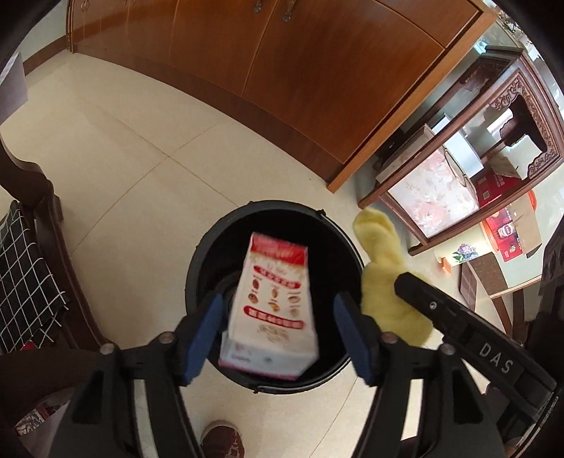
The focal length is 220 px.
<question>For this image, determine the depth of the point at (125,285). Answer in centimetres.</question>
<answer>37.4</answer>
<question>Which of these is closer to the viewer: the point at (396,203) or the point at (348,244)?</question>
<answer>point at (348,244)</answer>
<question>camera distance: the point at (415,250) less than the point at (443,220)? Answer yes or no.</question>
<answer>no</answer>
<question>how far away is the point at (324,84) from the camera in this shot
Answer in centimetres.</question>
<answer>41.7</answer>
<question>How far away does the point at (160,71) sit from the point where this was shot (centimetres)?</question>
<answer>58.2</answer>
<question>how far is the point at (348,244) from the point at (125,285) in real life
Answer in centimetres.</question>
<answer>44.2</answer>
